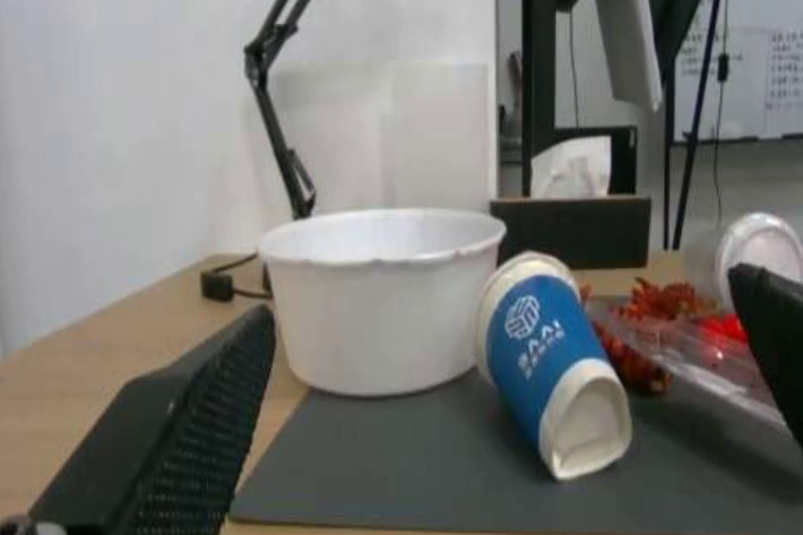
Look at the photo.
**How wide must the gripper open to fit around the blue paper cup? In millimetres, please. No need to be exact. Reply in plain English.**
Close to 73 mm.

**What is the Euclidean distance between the black stand seen at (266,48) and the white bowl seen at (379,287)? In millimetres, please. No need to be exact. Reply in plain English.**
It's about 484 mm.

**Depth-wise, which is further back, the black stand seen at (266,48) or the white bowl seen at (379,287)? Reply in plain English.**
The more distant is the black stand.

